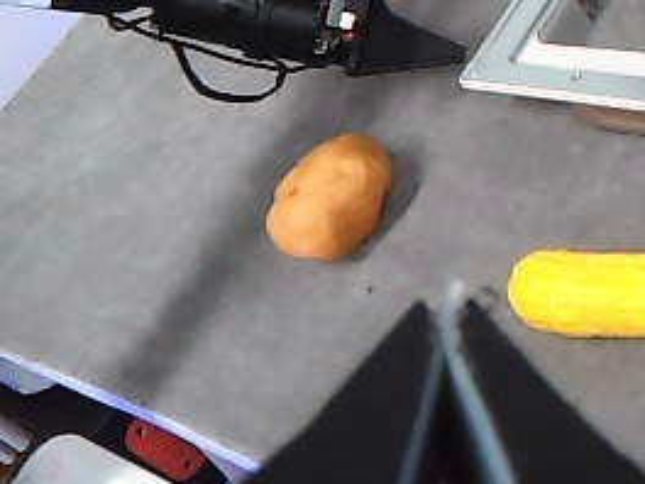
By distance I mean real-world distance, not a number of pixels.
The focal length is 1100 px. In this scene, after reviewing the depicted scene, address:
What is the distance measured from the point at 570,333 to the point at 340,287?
0.17 m

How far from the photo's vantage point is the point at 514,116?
0.70m

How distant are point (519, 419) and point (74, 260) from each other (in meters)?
0.79

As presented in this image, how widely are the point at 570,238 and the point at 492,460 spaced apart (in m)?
0.55

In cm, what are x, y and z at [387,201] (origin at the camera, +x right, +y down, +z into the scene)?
(4.2, -2.6, 72.0)

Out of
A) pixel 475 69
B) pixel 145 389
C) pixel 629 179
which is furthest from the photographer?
pixel 145 389

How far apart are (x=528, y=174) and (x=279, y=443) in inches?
8.50

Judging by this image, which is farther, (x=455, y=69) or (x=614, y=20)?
(x=455, y=69)

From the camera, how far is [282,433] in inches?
25.94

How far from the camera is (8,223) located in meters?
0.94

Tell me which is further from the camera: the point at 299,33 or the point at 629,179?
the point at 299,33

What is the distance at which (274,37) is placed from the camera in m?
0.70

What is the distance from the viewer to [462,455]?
0.11m

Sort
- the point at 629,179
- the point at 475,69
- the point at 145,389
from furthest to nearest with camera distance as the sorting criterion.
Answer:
1. the point at 145,389
2. the point at 475,69
3. the point at 629,179

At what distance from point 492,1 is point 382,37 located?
0.363 feet

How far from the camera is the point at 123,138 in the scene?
3.044 ft

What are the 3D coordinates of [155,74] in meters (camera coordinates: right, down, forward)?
(-0.144, -0.145, 0.961)

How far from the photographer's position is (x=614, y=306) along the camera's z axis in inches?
21.44

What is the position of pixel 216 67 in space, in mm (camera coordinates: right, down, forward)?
(-88, -145, 920)

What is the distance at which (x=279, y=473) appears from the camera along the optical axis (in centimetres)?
9.2

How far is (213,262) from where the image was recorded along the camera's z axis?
77.7cm
